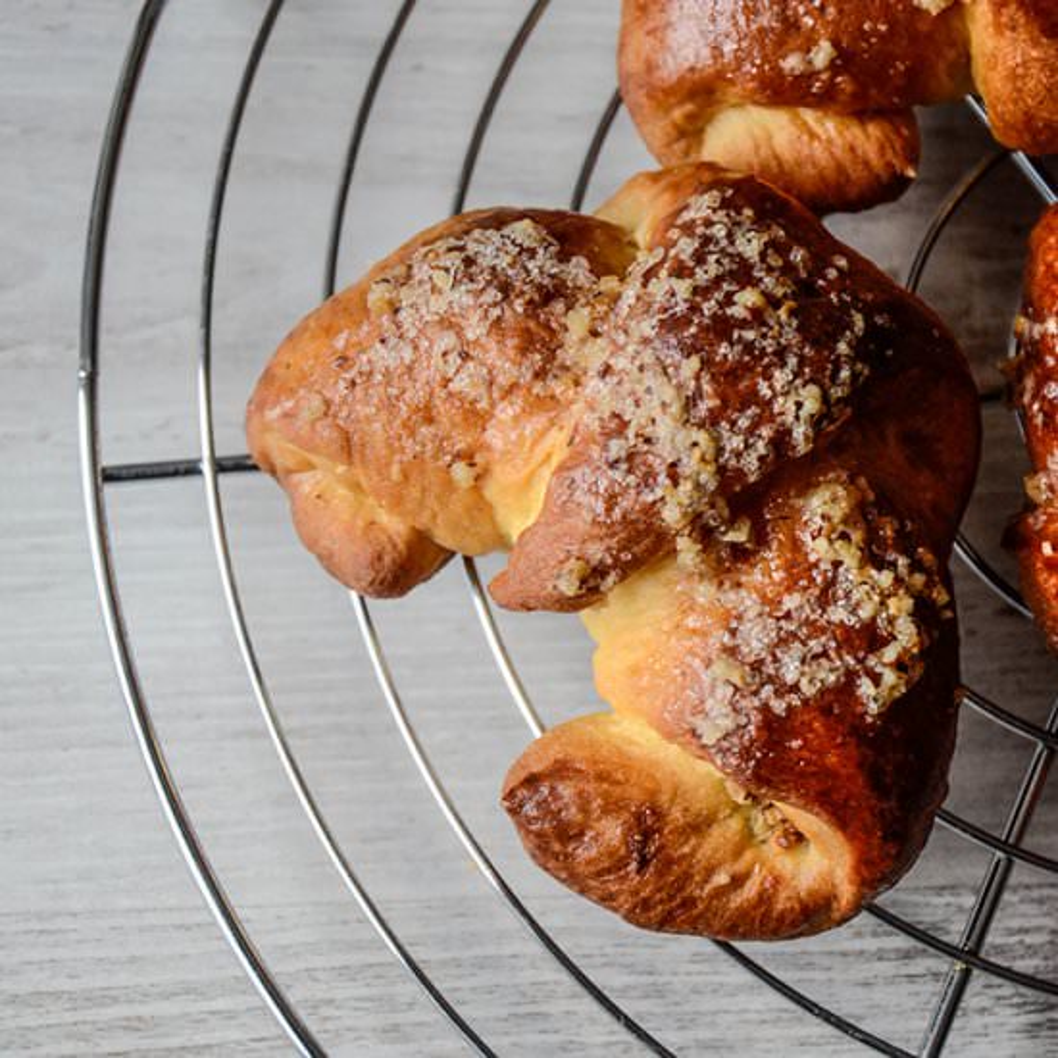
Query: What's the actual width across the golden brown pastry at (x=664, y=522)?
Result: About 93 mm, judging by the image.
